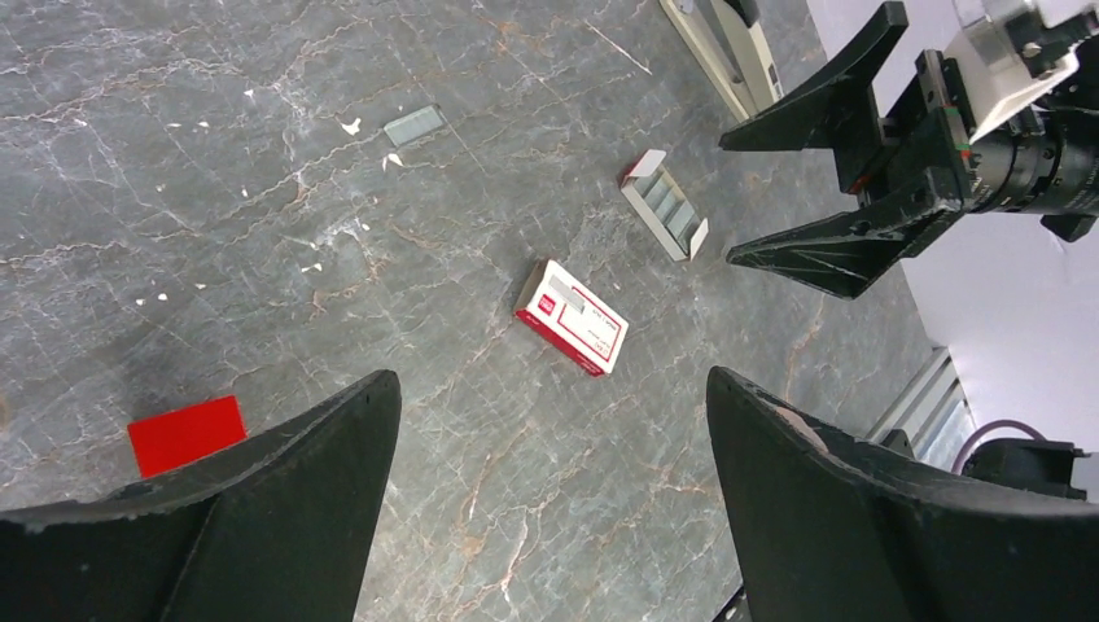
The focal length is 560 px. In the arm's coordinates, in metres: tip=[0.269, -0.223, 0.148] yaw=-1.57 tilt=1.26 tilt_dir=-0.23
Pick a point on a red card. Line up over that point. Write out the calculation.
Red card: at (176, 437)
Where the gripper would land: (378, 426)
Error right in the picture ≈ -0.078 m
Error up in the picture ≈ -0.010 m
Picture right, in the arm's axes = (cos(yaw), sin(yaw)) = (cos(-1.57), sin(-1.57)) = (0.001, -1.000)
Picture up, in the arm's axes = (-sin(yaw), cos(yaw)) = (1.000, 0.001)
Move = error right * picture right + error up * picture up = -0.078 * (0.001, -1.000) + (-0.010) * (1.000, 0.001) = (-0.010, 0.078) m
Goal = tip + move = (0.269, -0.223) + (-0.010, 0.078) = (0.259, -0.145) m
Distance to move = sqrt((-0.010)^2 + 0.078^2) = 0.079 m
Lined up to begin with (within 0.02 m)? 0.079 >= 0.02, so no
